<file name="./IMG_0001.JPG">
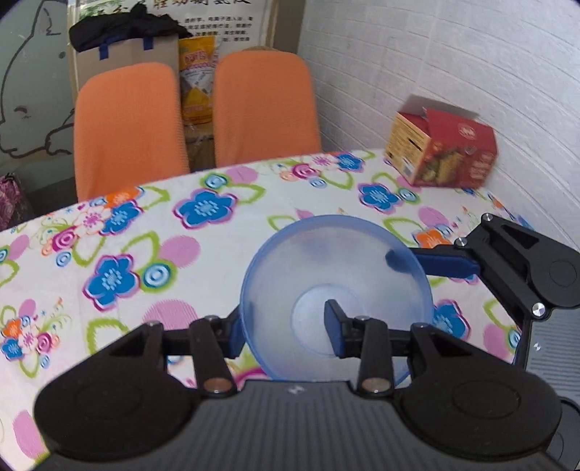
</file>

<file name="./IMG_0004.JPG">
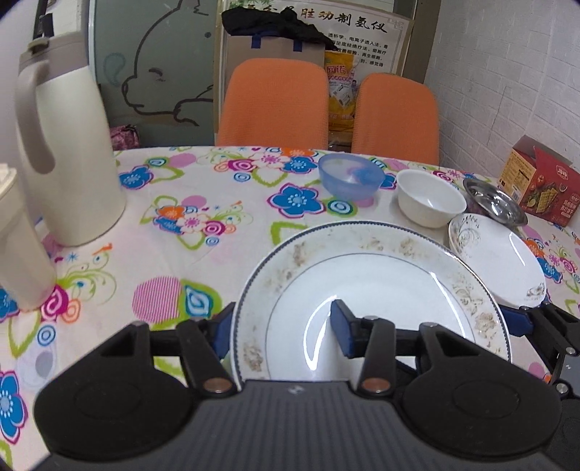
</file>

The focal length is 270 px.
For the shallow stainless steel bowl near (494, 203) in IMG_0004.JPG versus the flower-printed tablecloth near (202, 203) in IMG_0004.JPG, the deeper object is the shallow stainless steel bowl.
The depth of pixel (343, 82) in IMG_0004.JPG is 110.5 centimeters.
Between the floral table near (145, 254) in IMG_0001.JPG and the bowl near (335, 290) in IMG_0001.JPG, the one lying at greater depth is the floral table.
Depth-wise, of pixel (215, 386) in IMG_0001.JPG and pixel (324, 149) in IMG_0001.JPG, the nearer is pixel (215, 386) in IMG_0001.JPG.
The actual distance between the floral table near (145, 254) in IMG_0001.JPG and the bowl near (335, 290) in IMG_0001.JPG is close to 25.8 centimeters.
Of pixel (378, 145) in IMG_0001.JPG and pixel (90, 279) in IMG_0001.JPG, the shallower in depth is pixel (90, 279) in IMG_0001.JPG.
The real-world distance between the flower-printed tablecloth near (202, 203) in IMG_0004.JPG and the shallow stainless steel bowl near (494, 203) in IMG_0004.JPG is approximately 51.0 centimeters.
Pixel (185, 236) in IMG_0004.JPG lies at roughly 29.9 centimeters from the camera.
